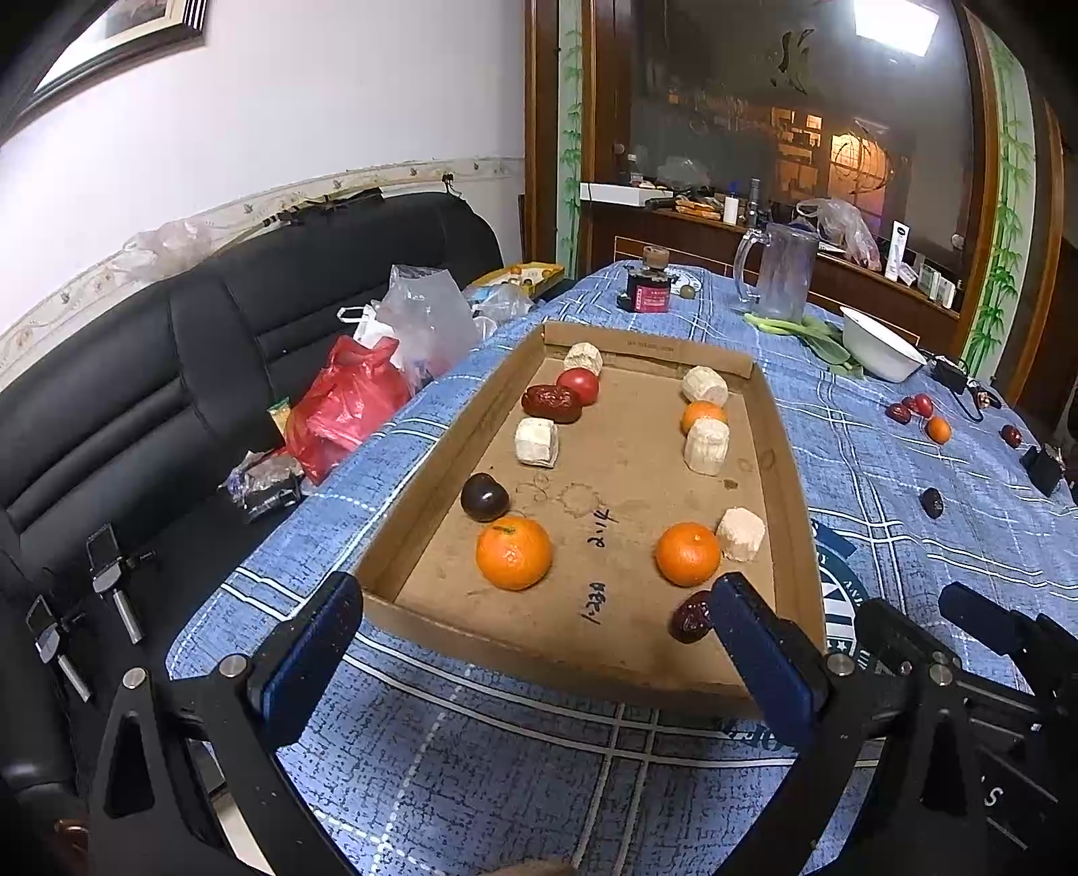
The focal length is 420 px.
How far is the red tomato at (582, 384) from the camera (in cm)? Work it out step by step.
True span: about 3.2 cm
Edges: (564, 370), (597, 396)
Span in the image = sqrt((597 - 564)^2 + (396 - 370)^2) = 42 px
Depth = focal length * true span / span in the image = 420 * 3.2 / 42 = 32.0 cm
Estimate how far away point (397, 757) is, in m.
0.121
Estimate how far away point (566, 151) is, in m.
1.231
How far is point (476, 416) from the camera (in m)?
0.270
